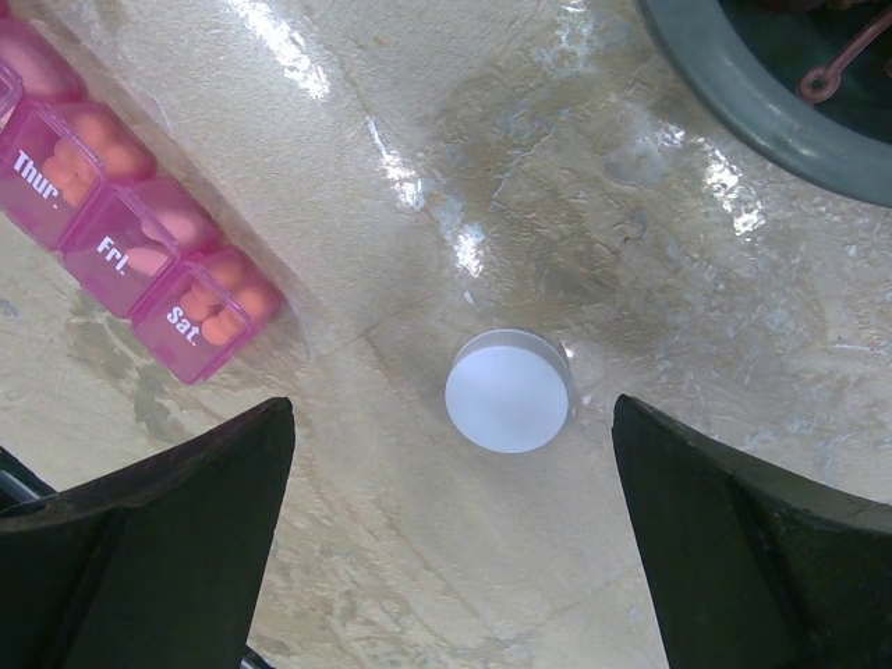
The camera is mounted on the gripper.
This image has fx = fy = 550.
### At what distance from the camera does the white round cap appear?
0.169 m

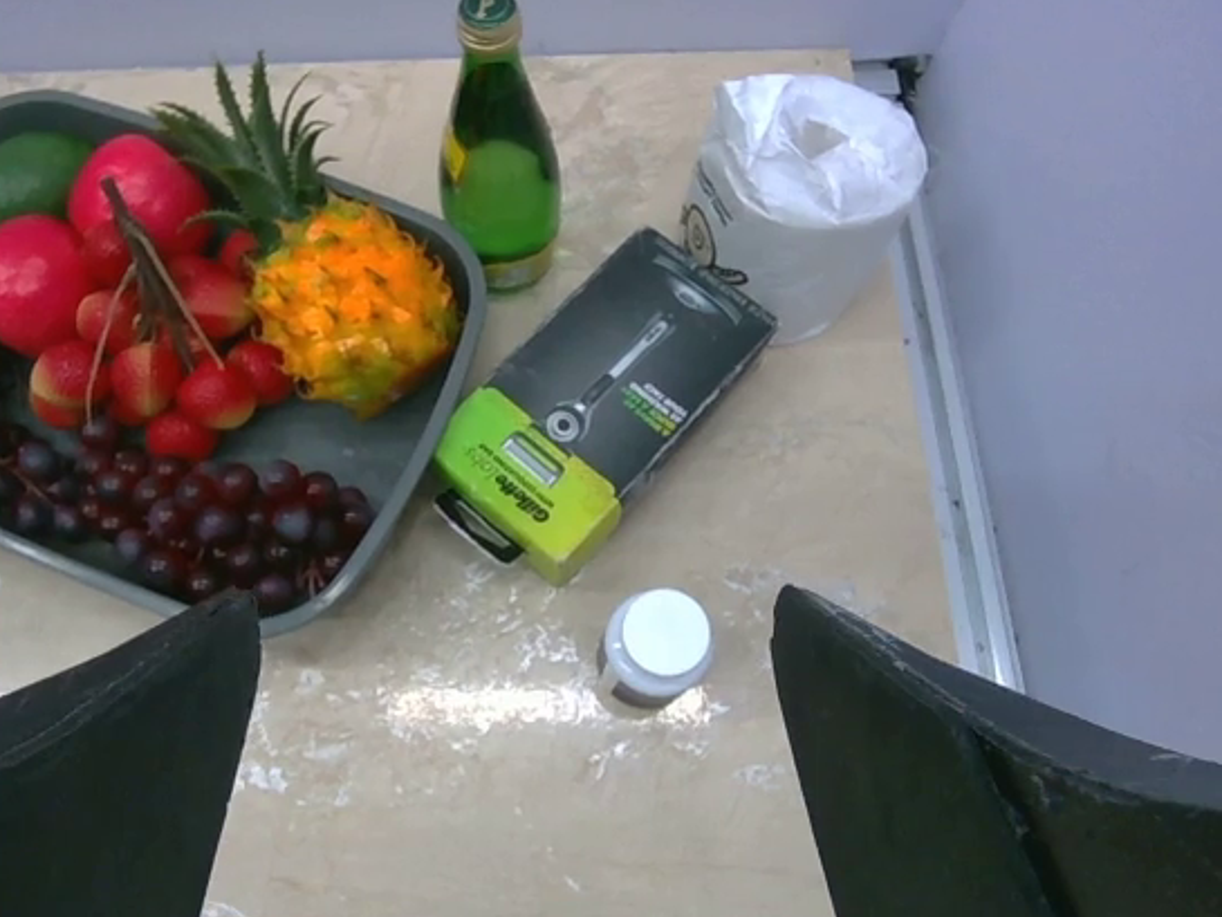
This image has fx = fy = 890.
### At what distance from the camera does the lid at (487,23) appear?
0.379 m

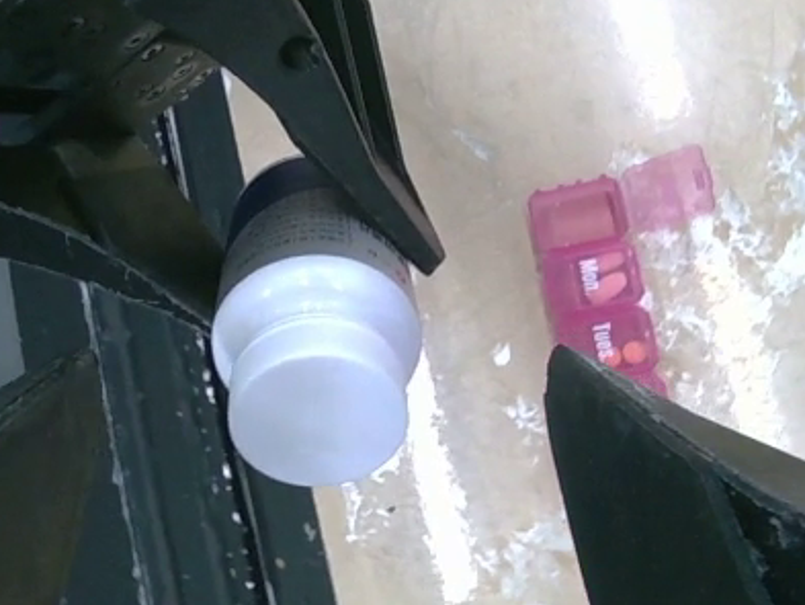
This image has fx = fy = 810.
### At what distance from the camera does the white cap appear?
0.170 m

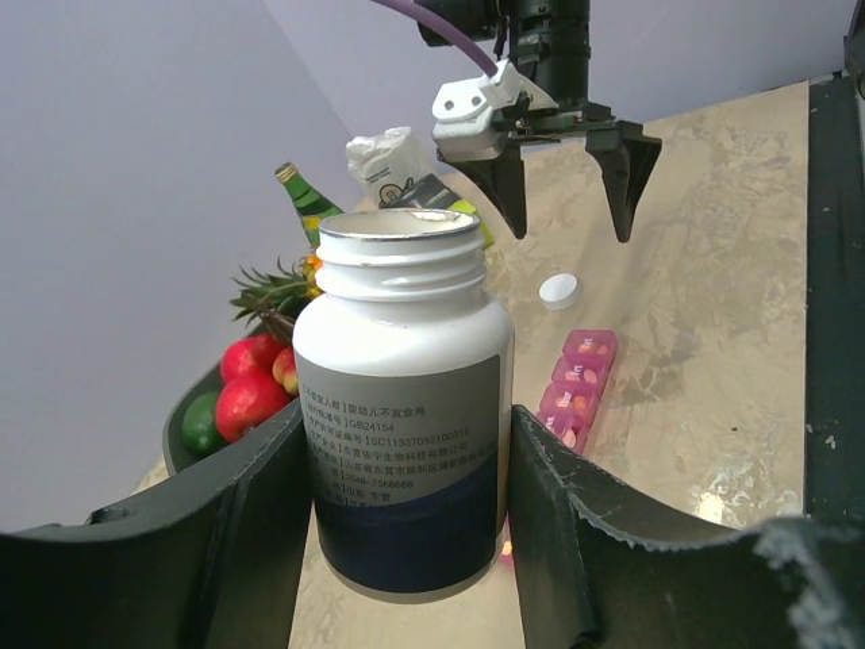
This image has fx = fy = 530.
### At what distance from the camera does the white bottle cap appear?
0.514 m

